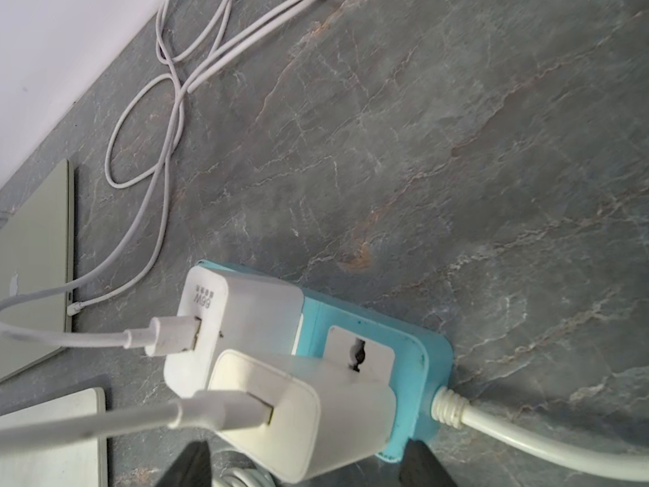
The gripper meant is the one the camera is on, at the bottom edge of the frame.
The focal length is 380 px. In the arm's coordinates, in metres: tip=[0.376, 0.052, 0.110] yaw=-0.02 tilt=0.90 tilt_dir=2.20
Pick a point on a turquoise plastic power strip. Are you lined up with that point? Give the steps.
Turquoise plastic power strip: at (420, 347)
Where the gripper would land if lowered vertically: (409, 422)
Offset right in the picture ≈ 0.006 m
Offset up in the picture ≈ 0.026 m
Picture right, in the arm's axes = (cos(yaw), sin(yaw)) = (cos(-0.02), sin(-0.02)) = (1.000, -0.020)
Picture up, in the arm's axes = (-sin(yaw), cos(yaw)) = (0.020, 1.000)
Move = offset right × picture right + offset up × picture up = 0.006 × (1.000, -0.020) + 0.026 × (0.020, 1.000) = (0.007, 0.026) m
Goal = tip + move = (0.376, 0.052) + (0.007, 0.026) = (0.383, 0.078) m
Distance to move = √(0.007² + 0.026²) = 0.027 m
Lined up (within 0.02 m)? 0.027 ≥ 0.02, so no
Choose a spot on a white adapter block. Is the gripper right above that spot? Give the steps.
White adapter block: at (248, 307)
Where the gripper would land if lowered vertically: (409, 422)
Offset right in the picture ≈ -0.050 m
Offset up in the picture ≈ 0.041 m
Picture right, in the arm's axes = (cos(yaw), sin(yaw)) = (cos(-0.02), sin(-0.02)) = (1.000, -0.020)
Picture up, in the arm's axes = (-sin(yaw), cos(yaw)) = (0.020, 1.000)
Move = offset right × picture right + offset up × picture up = -0.050 × (1.000, -0.020) + 0.041 × (0.020, 1.000) = (-0.049, 0.042) m
Goal = tip + move = (0.376, 0.052) + (-0.049, 0.042) = (0.327, 0.094) m
Distance to move = √((-0.049)² + 0.042²) = 0.065 m
Lined up (within 0.02 m)? 0.065 ≥ 0.02, so no
